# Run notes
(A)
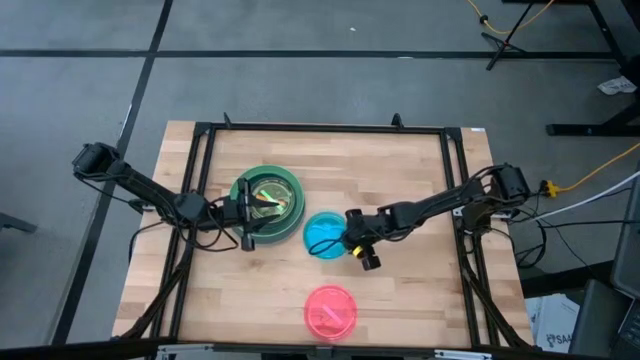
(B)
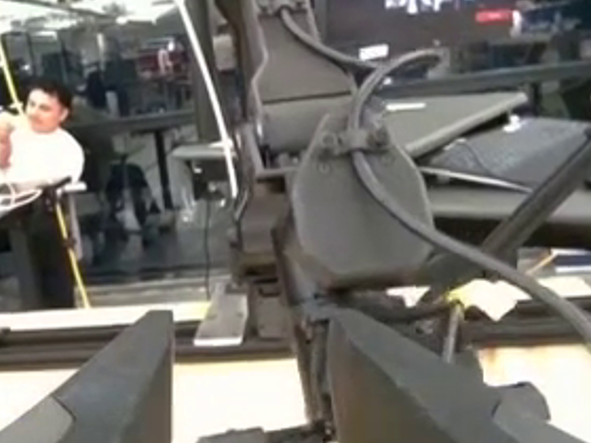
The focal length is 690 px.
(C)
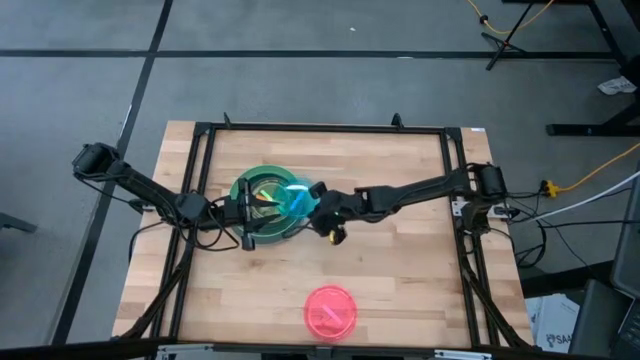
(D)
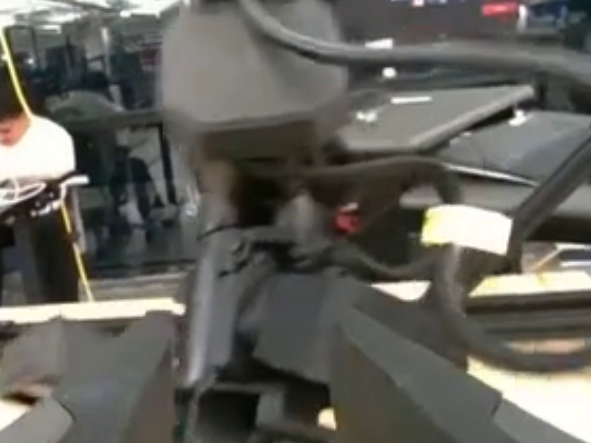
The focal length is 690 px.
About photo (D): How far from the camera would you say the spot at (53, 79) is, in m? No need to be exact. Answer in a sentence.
From the lens, the spot at (53, 79) is about 3.4 m away.

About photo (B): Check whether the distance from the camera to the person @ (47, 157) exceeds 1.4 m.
yes

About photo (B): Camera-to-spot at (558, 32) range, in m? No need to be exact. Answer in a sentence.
The spot at (558, 32) has a depth from the camera of 3.7 m.

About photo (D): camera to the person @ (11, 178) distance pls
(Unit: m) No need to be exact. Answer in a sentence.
The distance between the lens and the person @ (11, 178) is 2.2 m.

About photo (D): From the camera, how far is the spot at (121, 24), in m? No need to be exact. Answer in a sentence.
The camera sees the spot at (121, 24) at a depth of 3.4 m.

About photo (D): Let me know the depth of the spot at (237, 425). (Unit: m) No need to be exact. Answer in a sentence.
The distance from the camera to the spot at (237, 425) is 0.2 m.

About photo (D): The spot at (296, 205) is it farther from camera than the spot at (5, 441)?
yes

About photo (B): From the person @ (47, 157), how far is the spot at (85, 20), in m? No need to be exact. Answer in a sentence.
The distance separating the person @ (47, 157) and the spot at (85, 20) is roughly 1.3 m.

